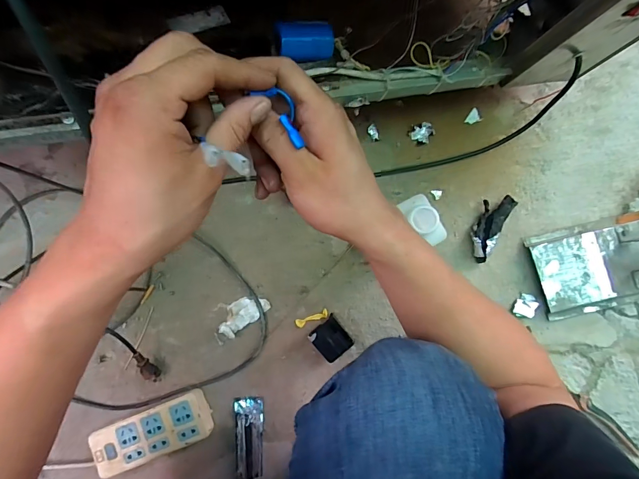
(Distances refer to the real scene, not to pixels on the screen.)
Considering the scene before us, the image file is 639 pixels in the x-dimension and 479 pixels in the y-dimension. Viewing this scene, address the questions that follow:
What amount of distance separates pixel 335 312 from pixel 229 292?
190mm

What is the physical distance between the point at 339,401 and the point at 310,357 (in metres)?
0.397

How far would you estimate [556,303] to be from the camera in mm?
627

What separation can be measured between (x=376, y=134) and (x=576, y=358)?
51.8 cm

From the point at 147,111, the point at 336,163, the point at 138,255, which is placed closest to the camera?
the point at 147,111

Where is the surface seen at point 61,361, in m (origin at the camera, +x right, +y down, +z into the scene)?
(-0.155, 0.073, 0.223)

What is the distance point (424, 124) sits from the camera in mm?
677

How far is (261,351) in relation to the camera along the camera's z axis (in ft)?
2.129

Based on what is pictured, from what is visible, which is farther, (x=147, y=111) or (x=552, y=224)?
(x=552, y=224)

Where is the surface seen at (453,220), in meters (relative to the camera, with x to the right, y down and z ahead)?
(0.240, -0.034, 0.667)

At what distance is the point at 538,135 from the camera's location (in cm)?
67.6

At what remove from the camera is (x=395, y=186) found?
26.50 inches

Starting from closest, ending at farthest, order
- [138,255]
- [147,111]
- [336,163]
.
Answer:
[147,111] < [138,255] < [336,163]

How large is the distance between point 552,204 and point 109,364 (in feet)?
2.721

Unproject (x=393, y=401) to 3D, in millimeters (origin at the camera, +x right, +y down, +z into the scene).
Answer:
(48, 104, 238)

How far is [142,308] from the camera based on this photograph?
0.649 m

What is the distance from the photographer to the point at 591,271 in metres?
0.629

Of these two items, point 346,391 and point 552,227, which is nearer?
point 346,391

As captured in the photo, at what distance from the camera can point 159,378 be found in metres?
0.635

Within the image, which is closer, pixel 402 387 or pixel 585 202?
pixel 402 387

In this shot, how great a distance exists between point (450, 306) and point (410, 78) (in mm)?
337

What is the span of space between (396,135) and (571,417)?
533mm

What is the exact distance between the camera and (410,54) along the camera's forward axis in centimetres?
52.1
